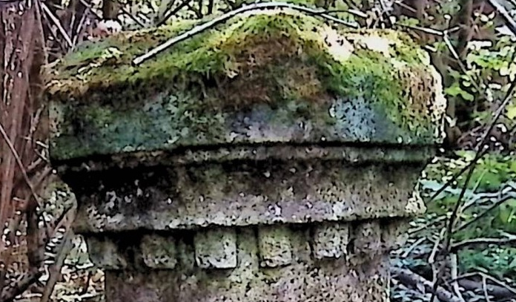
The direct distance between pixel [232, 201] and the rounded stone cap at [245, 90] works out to 0.17 m.
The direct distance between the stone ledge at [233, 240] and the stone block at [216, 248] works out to 0.03 m.
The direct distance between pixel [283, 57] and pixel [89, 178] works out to 0.36 m.
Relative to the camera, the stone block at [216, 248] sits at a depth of 1.78 m.
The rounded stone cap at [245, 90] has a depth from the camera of 1.73 m.
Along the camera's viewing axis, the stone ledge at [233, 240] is 1.78 m out.
